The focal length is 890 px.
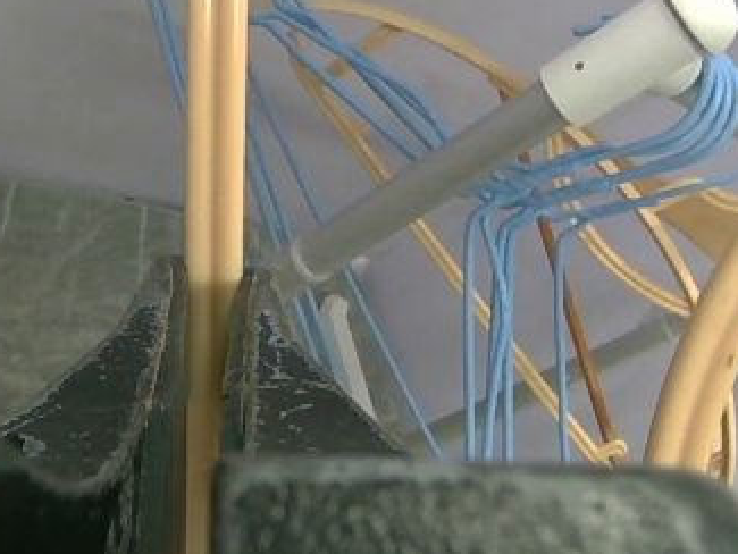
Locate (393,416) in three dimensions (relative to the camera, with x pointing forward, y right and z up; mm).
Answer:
(1070, 26, -160)

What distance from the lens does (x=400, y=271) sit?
1149 millimetres

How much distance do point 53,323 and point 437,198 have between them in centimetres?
48.2

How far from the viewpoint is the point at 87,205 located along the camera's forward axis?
820 mm

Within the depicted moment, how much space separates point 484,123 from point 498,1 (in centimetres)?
47.1

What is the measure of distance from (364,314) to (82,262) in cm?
42.3

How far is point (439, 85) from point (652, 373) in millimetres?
365

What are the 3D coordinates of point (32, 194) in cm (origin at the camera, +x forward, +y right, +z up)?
(77.2, -30.3, 7.4)

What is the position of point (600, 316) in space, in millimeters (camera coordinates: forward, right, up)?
(983, 241, -39)

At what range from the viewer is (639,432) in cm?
95.3

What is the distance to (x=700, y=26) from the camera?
0.29m

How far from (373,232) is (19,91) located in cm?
42.2

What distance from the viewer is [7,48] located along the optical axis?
0.61 meters

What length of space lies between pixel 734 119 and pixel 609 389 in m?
0.67

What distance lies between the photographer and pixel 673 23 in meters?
0.29

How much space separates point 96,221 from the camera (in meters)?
0.82

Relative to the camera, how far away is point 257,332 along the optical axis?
0.11 meters

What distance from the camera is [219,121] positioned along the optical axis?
13.3 centimetres
